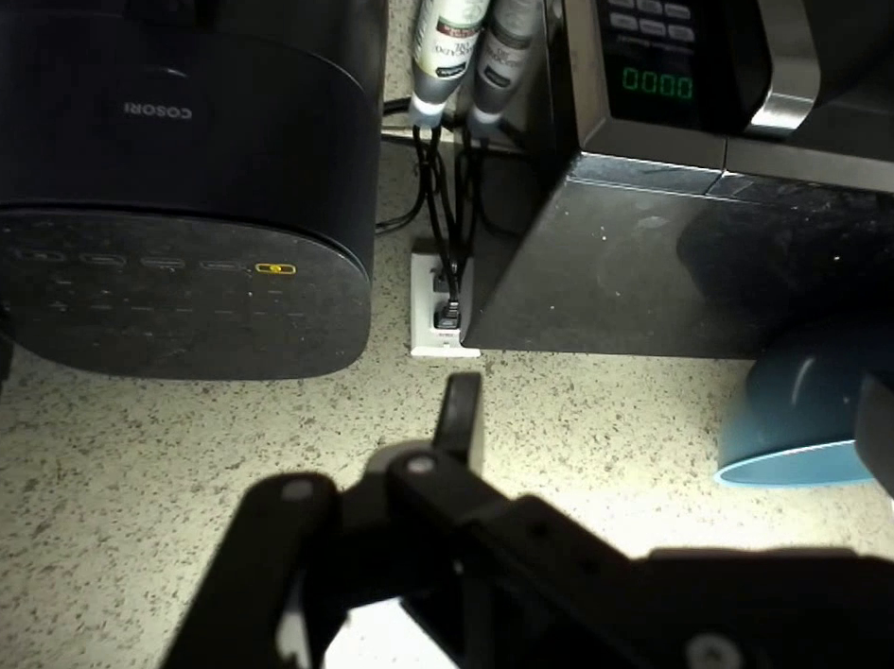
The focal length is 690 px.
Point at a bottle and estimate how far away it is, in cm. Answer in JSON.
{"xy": [449, 39], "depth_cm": 58.6}
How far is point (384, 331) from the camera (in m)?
0.702
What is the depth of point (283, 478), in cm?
10.7
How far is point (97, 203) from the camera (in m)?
0.374
